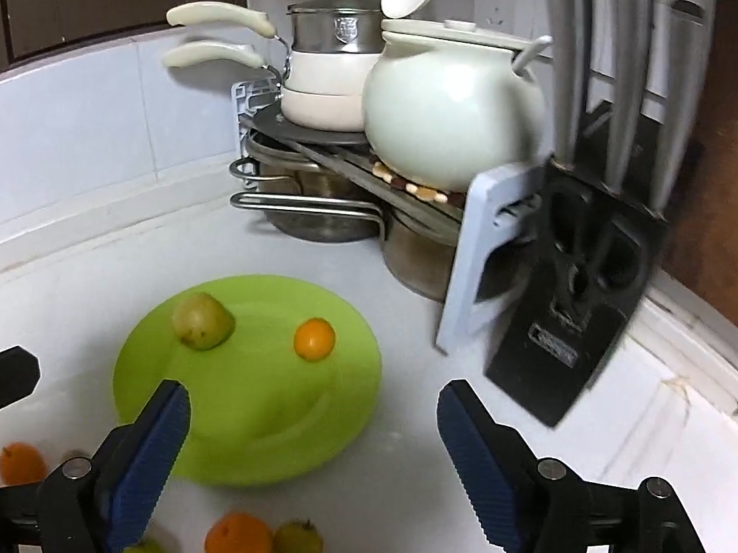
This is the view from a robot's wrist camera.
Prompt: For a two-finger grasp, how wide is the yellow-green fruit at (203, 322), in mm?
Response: 50

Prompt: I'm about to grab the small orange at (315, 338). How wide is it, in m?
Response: 0.035

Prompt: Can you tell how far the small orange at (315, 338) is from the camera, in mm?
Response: 327

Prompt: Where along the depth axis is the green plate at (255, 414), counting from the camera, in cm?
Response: 29.7

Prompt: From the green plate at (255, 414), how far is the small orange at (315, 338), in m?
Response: 0.077

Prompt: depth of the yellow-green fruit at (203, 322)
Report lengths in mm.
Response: 327

